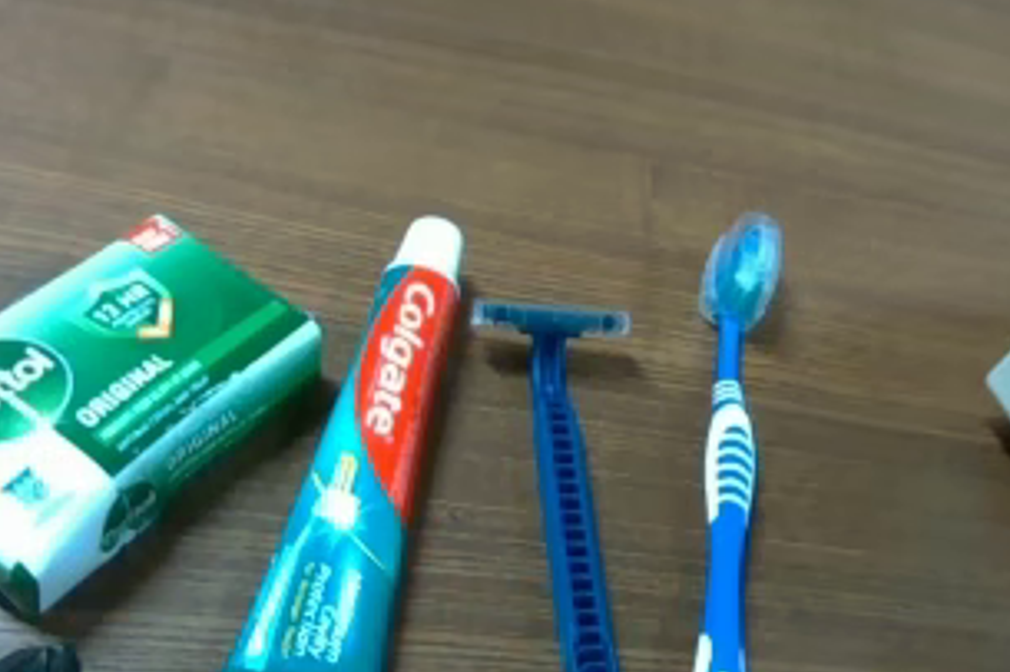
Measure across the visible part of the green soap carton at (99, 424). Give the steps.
True size ≈ 5.3 cm
Endpoints: (8, 312), (164, 504)
Apparent size = sqrt((164 - 8)^2 + (504 - 312)^2) = 247 px
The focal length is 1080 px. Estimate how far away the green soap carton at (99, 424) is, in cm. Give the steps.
Depth = focal length * true size / apparent size = 1080 * 5.3 / 247 = 23.2 cm
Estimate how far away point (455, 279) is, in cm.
29.2
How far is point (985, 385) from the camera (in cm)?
35.2
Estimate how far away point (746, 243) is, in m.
0.330
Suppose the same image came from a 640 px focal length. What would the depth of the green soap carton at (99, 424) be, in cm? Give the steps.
Depth = focal length * true size / apparent size = 640 * 5.3 / 247 = 13.7 cm
